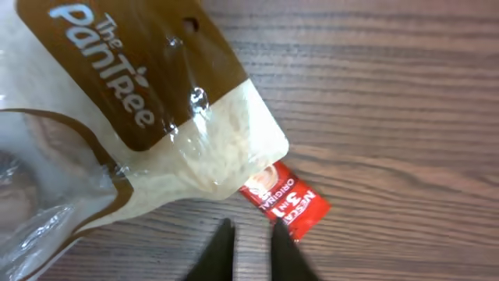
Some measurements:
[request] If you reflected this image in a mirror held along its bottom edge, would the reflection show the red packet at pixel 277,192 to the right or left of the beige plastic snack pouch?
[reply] right
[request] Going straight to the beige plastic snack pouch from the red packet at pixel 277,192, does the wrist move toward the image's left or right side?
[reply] left
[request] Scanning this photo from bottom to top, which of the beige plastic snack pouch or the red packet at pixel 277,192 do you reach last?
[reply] the beige plastic snack pouch
